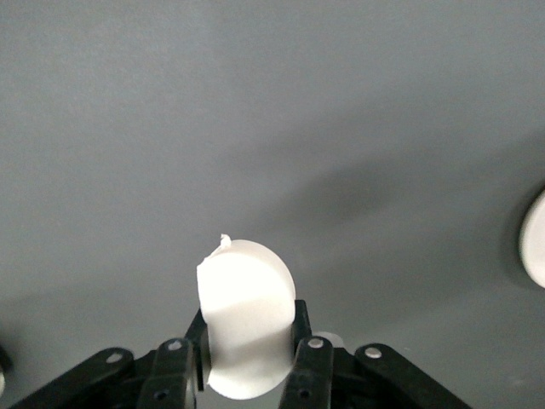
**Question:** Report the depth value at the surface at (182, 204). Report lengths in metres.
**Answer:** Its depth is about 0.393 m.

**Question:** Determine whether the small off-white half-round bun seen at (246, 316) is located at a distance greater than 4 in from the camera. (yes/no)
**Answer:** yes

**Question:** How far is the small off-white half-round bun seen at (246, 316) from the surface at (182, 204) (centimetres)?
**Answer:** It comes to 27.8 cm.

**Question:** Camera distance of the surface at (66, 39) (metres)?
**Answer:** Around 0.324 m.

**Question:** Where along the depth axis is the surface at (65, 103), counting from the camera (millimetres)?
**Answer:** 343 mm from the camera.

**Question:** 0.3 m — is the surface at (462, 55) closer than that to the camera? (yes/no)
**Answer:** no

